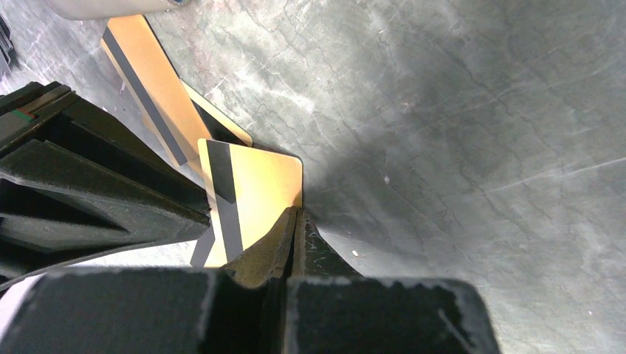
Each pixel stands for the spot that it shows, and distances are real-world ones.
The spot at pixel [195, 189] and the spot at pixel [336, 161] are 8.2 cm apart.
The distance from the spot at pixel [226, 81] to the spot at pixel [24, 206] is 9.5 cm.
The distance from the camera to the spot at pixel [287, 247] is 9.6 cm.
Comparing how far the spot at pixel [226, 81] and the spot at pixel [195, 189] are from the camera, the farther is the spot at pixel [195, 189].
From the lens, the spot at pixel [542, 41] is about 7.3 cm away.
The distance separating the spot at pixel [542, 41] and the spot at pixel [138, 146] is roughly 16.4 cm.
